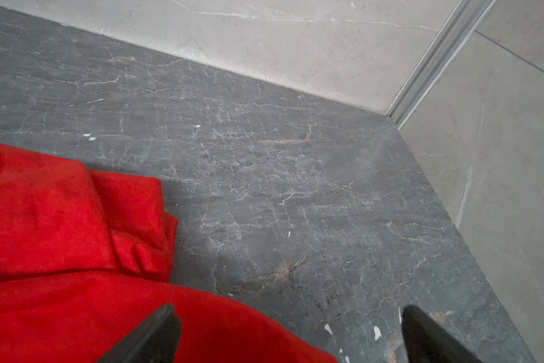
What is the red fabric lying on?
A dark grey, marble-patterned surface
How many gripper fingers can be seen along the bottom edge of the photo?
Two
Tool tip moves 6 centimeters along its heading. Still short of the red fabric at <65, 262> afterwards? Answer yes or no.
No
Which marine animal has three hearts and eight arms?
The octopus has three hearts and eight arms.
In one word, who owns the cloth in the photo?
Unknown
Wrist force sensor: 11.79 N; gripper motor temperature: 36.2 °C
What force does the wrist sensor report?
11.79 N
